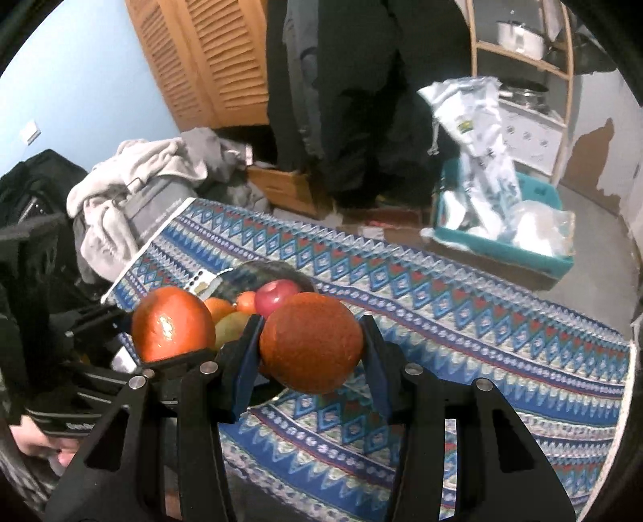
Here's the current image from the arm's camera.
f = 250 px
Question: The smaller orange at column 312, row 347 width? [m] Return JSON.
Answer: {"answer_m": 0.043}

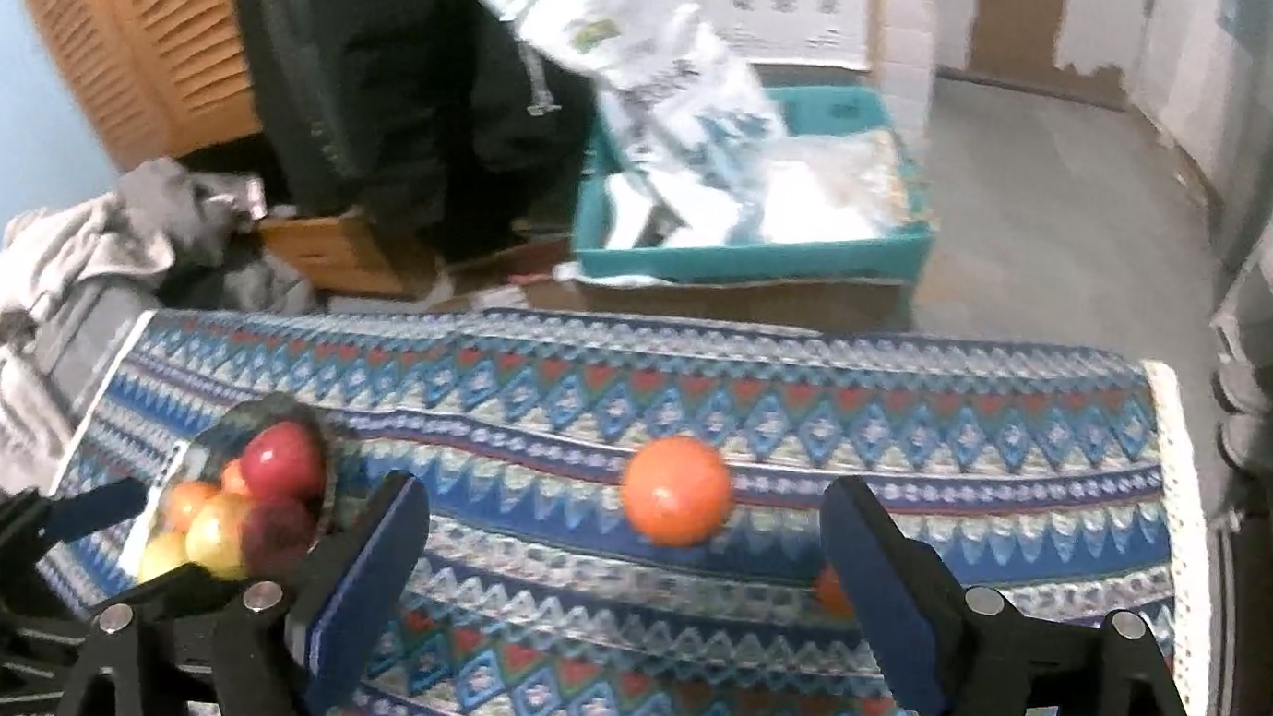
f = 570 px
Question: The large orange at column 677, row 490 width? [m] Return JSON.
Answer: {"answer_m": 0.067}

